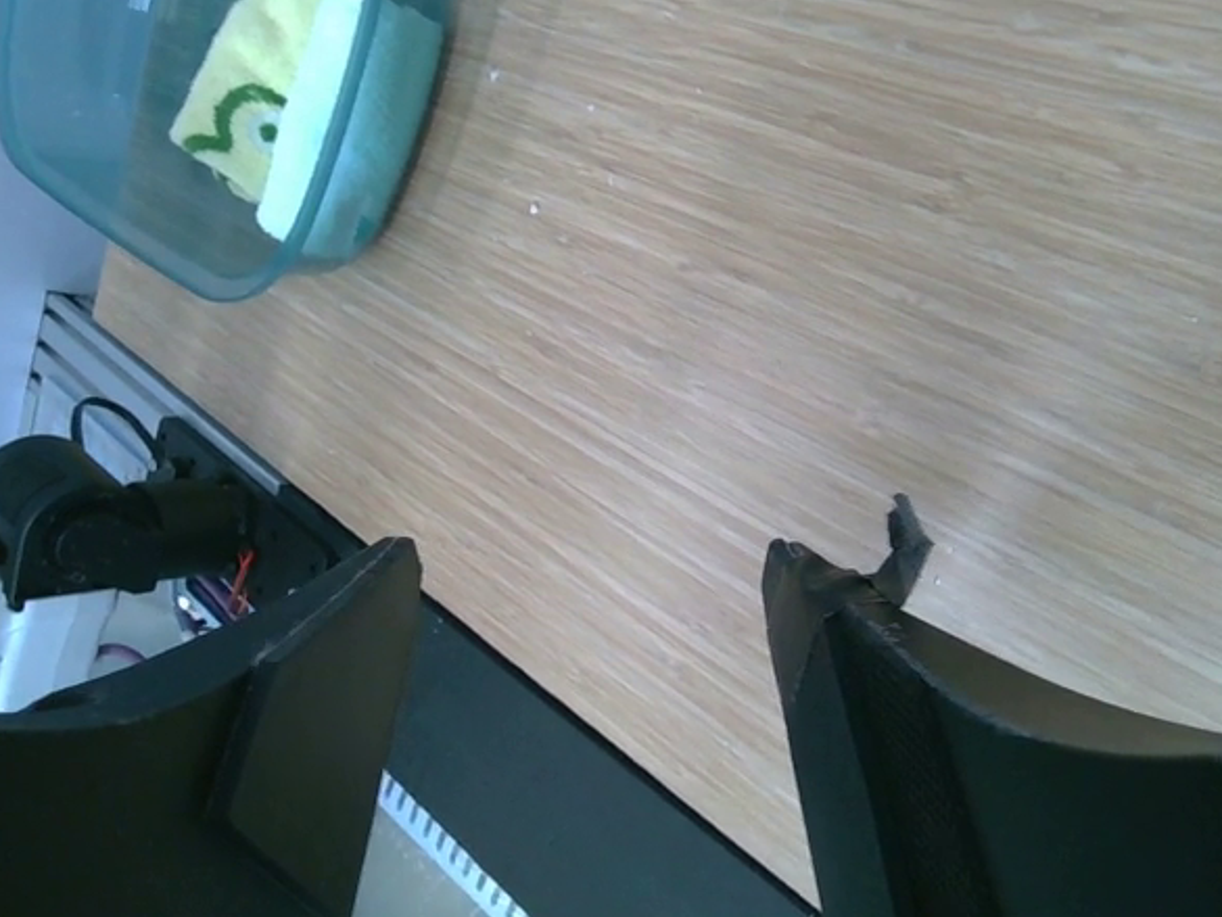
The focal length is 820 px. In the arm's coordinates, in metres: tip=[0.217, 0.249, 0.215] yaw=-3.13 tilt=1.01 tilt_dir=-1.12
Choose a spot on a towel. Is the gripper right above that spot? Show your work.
Towel: pixel (402, 55)
Where the gripper would land: (883, 510)
Offset right in the picture ≈ -0.216 m
Offset up in the picture ≈ 0.214 m
Picture right, in the arm's axes = (cos(yaw), sin(yaw)) = (cos(-3.13), sin(-3.13)) = (-1.000, -0.012)
Picture up, in the arm's axes = (-sin(yaw), cos(yaw)) = (0.012, -1.000)
Move = offset right · picture right + offset up · picture up = -0.216 · (-1.000, -0.012) + 0.214 · (0.012, -1.000) = (0.219, -0.211) m
Target = tip + move = (0.217, 0.249) + (0.219, -0.211) = (0.436, 0.038) m
Distance to move = √(0.219² + (-0.211)²) = 0.304 m
Lined up (within 0.02 m)? 0.304 ≥ 0.02, so no
